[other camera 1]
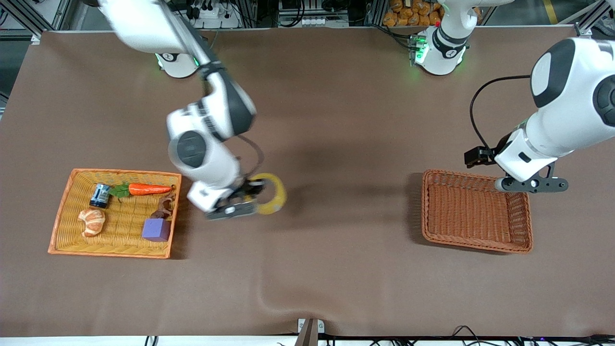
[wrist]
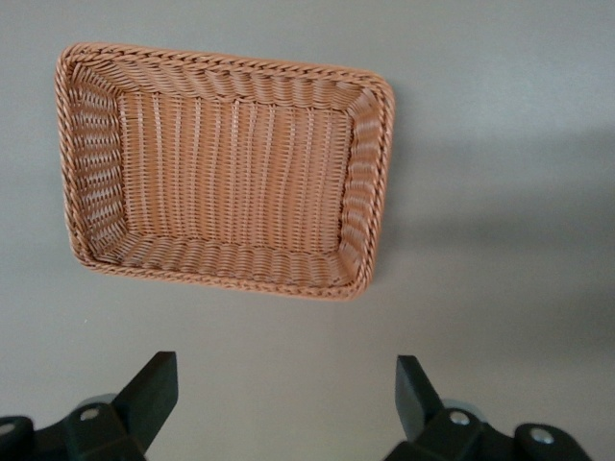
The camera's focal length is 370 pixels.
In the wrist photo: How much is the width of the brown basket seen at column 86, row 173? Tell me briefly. 24.4 cm
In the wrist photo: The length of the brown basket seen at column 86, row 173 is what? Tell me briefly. It measures roughly 34.9 cm.
